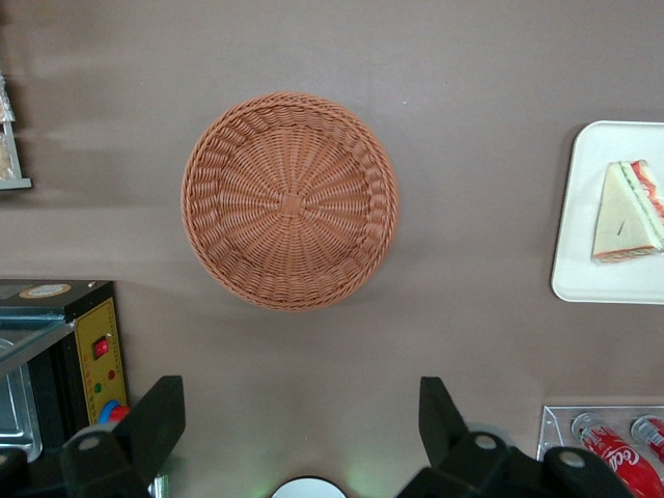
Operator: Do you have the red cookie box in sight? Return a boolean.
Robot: False
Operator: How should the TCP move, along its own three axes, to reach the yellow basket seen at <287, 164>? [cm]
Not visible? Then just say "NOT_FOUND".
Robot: NOT_FOUND
